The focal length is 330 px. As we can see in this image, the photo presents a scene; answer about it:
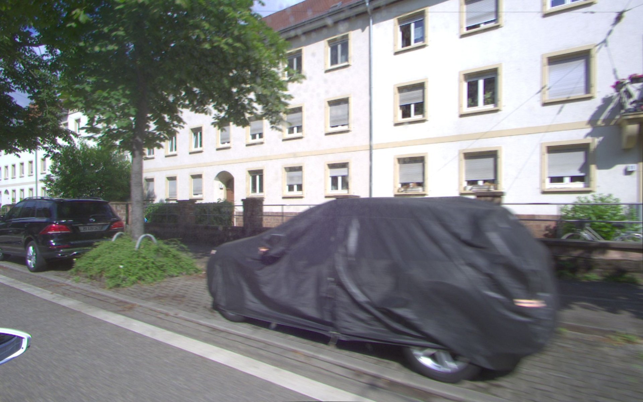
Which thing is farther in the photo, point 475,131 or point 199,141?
point 199,141

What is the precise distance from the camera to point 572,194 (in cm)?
1124

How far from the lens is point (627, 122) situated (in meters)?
9.93

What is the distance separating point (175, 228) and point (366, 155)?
8813 mm

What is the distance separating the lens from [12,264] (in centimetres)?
876

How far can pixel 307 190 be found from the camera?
17.0 metres

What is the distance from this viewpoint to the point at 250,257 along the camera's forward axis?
4.23 metres

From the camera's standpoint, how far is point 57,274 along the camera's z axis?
7.44m

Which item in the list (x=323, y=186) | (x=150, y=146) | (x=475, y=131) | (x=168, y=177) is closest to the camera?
(x=150, y=146)

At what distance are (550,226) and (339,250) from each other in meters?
11.2

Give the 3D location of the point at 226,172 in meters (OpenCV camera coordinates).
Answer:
(-5.97, -2.07, 20.60)

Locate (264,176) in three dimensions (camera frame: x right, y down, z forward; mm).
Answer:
(-3227, -1676, 18602)

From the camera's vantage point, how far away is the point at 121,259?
269 inches

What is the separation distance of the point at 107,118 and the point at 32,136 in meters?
13.8

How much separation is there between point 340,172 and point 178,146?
509 inches

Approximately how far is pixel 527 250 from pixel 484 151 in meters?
11.1

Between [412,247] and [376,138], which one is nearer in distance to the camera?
[412,247]

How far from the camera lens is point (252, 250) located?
13.6 ft

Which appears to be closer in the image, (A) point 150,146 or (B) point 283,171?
(A) point 150,146

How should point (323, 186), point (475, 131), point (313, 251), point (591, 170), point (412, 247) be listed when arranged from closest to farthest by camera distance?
point (412, 247)
point (313, 251)
point (591, 170)
point (475, 131)
point (323, 186)

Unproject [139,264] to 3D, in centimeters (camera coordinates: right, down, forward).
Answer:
(-381, 115, 688)

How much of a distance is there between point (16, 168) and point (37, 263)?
45.4 metres

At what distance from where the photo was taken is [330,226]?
3.81m
